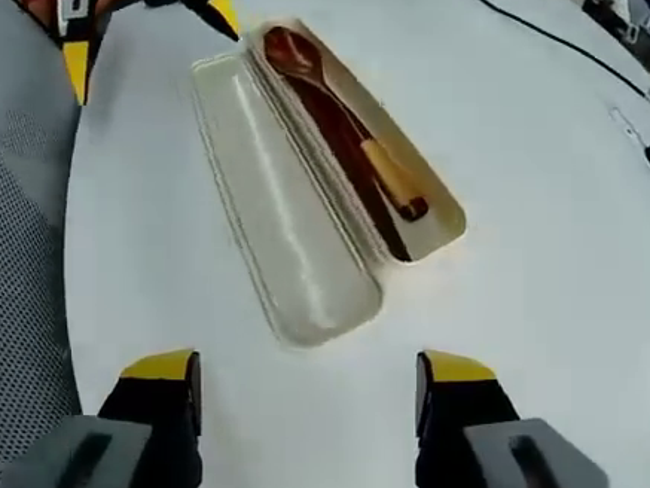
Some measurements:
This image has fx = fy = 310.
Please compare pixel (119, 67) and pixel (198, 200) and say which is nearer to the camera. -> Pixel (198, 200).
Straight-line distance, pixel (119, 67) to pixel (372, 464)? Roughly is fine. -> ~15 inches.
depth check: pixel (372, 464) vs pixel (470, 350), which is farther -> Pixel (470, 350).
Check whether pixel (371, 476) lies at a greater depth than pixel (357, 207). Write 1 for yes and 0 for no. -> 0
